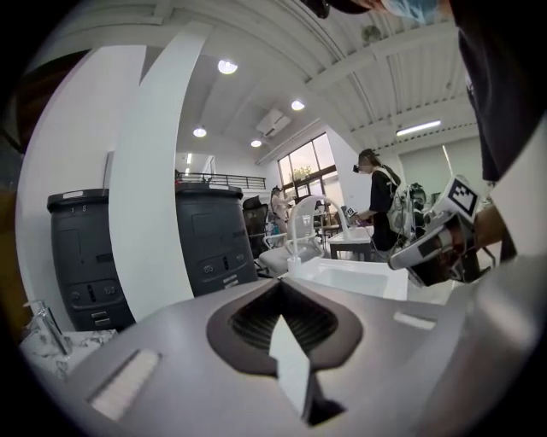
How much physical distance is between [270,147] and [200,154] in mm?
3446

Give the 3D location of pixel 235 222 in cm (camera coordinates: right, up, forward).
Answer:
(-26.3, -3.8, 84.3)

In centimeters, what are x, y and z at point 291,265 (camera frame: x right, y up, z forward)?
(6.9, -19.6, 48.8)

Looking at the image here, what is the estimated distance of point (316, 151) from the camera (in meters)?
5.22

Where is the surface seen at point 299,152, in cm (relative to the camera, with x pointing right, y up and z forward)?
(122.7, 316.3, 585.1)

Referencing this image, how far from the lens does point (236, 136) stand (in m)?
5.38

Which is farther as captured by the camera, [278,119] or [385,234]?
[278,119]

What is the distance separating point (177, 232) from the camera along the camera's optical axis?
34.0cm

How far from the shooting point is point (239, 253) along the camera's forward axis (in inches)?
32.36

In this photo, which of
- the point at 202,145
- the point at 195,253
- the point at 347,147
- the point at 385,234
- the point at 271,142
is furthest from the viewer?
the point at 271,142

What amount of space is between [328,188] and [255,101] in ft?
14.53

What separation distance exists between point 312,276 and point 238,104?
18.396ft

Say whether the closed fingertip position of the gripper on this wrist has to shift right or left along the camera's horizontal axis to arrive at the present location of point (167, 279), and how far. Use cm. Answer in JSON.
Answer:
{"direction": "left", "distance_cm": 33.0}

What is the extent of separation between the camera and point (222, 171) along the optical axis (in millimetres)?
5397

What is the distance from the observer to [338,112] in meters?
1.90

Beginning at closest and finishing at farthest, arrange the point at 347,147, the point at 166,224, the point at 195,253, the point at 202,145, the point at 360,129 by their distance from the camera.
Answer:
the point at 166,224 < the point at 195,253 < the point at 360,129 < the point at 347,147 < the point at 202,145

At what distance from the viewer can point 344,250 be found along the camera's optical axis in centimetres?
109.9

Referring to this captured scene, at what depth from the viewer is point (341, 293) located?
0.235ft

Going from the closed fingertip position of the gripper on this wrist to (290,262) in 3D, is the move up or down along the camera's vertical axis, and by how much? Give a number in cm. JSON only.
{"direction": "down", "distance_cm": 13.0}

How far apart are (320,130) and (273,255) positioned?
5866 mm

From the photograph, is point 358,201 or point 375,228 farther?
point 358,201

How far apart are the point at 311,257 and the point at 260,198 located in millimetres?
1049

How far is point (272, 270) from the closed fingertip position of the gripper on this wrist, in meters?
0.91

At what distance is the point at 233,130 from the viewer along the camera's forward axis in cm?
496.2

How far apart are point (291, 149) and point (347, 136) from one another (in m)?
3.92

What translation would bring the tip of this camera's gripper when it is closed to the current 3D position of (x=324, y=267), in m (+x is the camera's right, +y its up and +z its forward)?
(0.239, -0.200, 0.480)

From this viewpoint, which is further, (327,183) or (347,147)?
(327,183)
